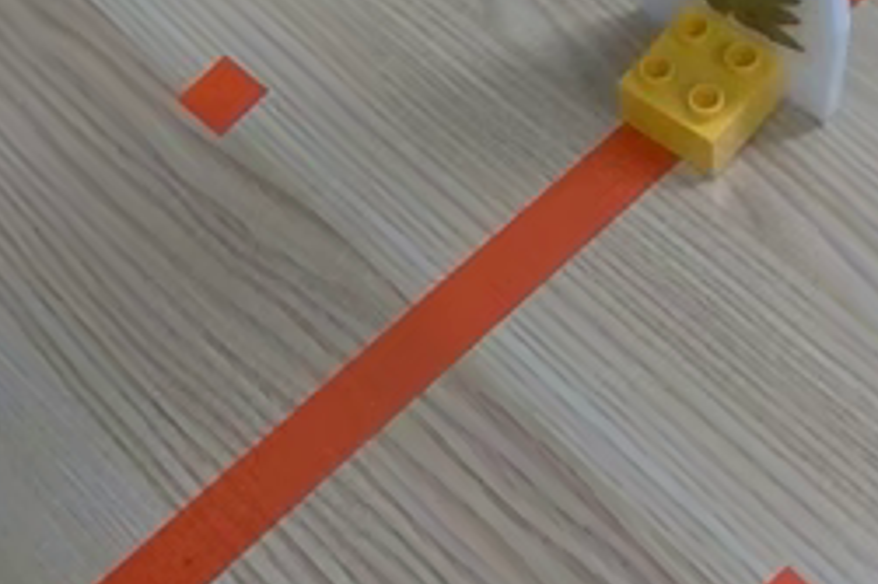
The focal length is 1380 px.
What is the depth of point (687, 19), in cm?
36.7
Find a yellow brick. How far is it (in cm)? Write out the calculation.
Location: (708, 82)
Opposite edges: (664, 144), (742, 28)
Apparent size = √((742 - 664)² + (144 - 28)²) = 140 px
Actual size ≈ 3.7 cm
Depth = focal length × actual size / apparent size = 1380 × 3.7 / 140 = 36.5 cm
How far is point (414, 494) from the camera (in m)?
0.338
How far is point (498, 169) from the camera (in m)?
0.377
